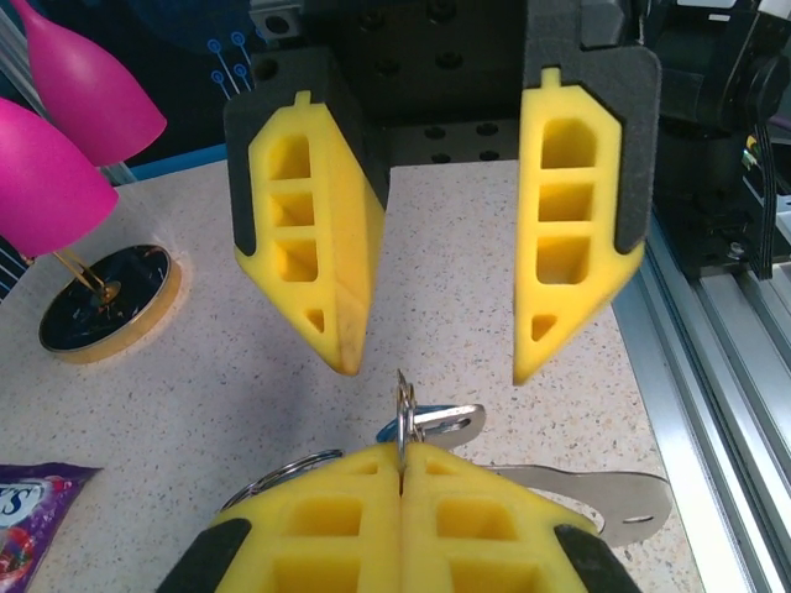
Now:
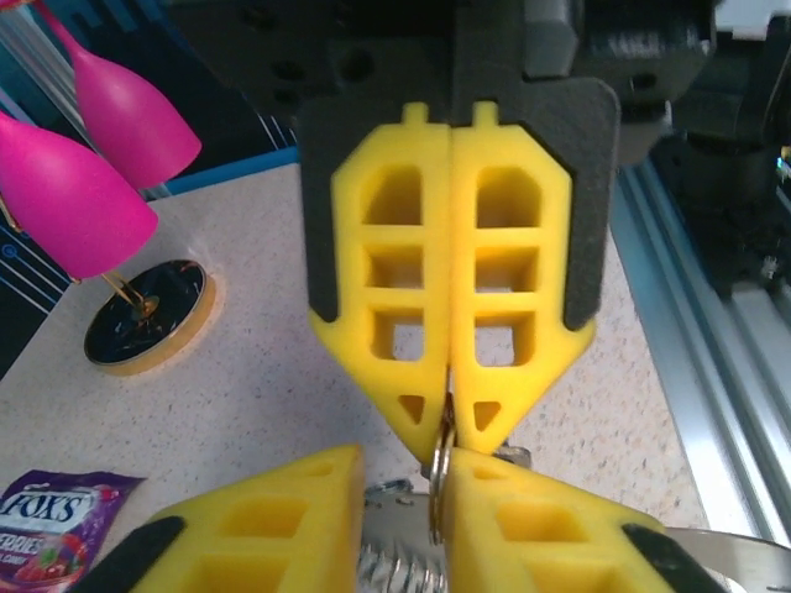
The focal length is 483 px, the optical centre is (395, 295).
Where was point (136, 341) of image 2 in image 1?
[95, 327]
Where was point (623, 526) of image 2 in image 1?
on the gripper
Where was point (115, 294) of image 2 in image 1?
[74, 280]
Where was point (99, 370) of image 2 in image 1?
[55, 357]
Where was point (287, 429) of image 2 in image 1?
[253, 415]
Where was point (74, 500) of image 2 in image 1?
[22, 492]
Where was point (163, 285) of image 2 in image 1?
[126, 271]
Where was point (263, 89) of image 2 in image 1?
moved
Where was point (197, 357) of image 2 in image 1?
[160, 344]
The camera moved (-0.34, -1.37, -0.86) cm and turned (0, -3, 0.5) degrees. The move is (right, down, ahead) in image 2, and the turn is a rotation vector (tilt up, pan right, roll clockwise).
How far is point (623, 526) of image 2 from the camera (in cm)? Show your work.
In image 1: it moves with the camera, so can't triangulate
Estimated depth ≈ 6.3 cm
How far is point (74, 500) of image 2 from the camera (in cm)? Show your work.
In image 1: (22, 492)
Lens distortion: small
With the camera's turn undone = (22, 492) rotated by (0, 3, -0.5) degrees = (62, 488)
Shift in x = 62 - 74 = -12 px
Pixels from centre = 62 - 395 = -333 px
Depth = (focal length * move right - pixels from centre * move ahead) / shift = (483 * (-0.34) - (-333) * (-0.86)) / (-12) = (-164.22 - 286.38) / (-12) = -450.6 / (-12) = 37.6 cm
